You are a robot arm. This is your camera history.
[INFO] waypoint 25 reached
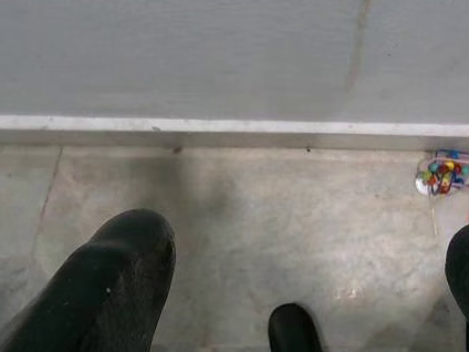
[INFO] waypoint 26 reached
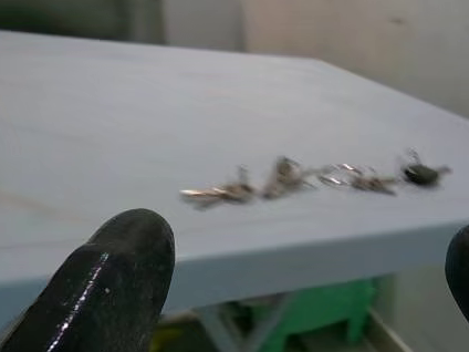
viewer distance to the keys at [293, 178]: 40.1 cm
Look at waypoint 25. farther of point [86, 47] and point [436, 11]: point [86, 47]
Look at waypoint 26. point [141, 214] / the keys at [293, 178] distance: 31.0 cm
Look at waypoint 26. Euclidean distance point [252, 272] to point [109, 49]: 71.4 cm
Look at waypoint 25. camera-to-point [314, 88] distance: 47.1 cm
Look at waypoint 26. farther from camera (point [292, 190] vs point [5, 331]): point [292, 190]
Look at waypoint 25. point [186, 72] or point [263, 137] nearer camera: point [186, 72]
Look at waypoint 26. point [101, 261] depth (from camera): 7.5 cm
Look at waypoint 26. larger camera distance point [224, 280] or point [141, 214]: point [224, 280]
